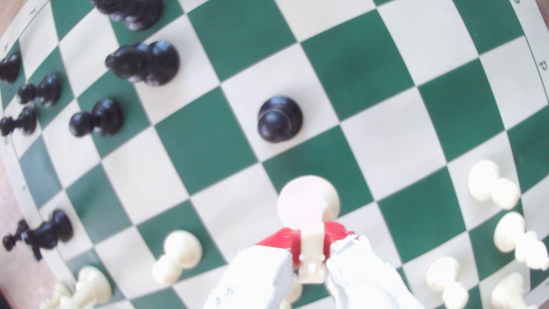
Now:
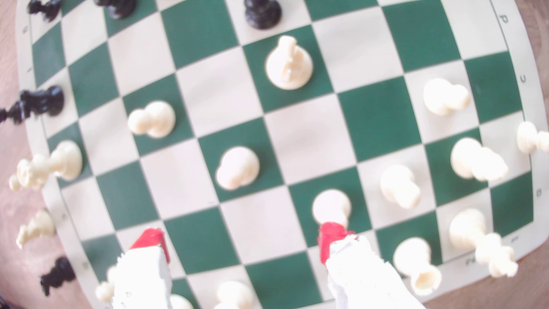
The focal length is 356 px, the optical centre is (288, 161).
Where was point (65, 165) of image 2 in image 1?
[94, 296]
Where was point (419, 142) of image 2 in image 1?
[464, 229]
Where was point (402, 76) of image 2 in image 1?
[446, 167]
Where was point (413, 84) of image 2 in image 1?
[456, 172]
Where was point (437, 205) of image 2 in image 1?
[480, 280]
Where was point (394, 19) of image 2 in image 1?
[433, 100]
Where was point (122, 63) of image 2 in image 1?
[125, 189]
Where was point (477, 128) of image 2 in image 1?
[519, 200]
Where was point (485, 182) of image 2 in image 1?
hidden
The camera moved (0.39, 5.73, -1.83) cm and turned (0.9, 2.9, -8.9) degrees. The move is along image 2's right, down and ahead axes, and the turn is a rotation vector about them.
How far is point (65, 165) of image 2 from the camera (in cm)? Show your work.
Same point in image 1: (94, 296)
Lens distortion: too large to triangulate
Depth by eye ≈ 16.9 cm
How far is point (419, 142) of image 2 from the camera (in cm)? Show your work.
Same point in image 1: (464, 229)
Lens distortion: too large to triangulate
Depth by eye ≈ 16.9 cm
